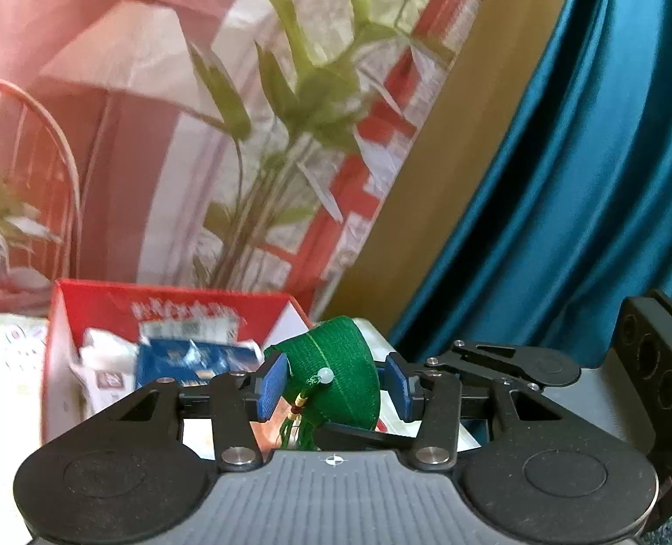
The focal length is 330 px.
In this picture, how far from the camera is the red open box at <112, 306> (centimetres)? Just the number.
29.3
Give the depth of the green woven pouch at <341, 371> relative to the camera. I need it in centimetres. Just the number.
13.7
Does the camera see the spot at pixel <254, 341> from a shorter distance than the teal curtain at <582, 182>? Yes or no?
yes
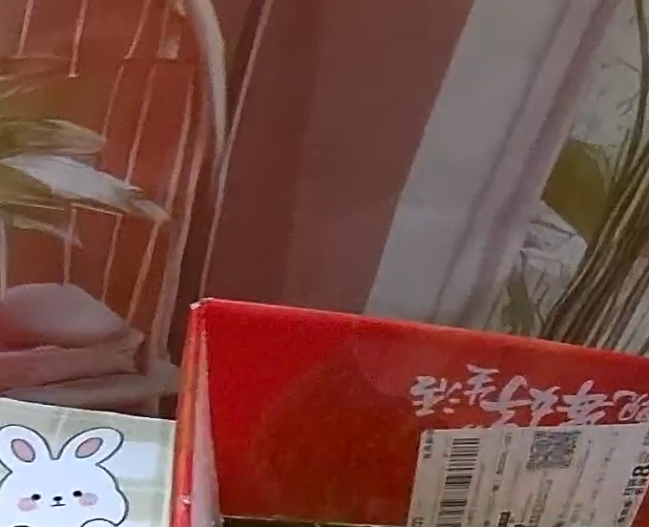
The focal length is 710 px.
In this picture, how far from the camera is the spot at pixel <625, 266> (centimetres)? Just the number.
46.7
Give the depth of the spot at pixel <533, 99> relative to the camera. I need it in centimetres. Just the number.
40.1
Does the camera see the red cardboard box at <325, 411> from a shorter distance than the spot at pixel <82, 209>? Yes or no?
yes
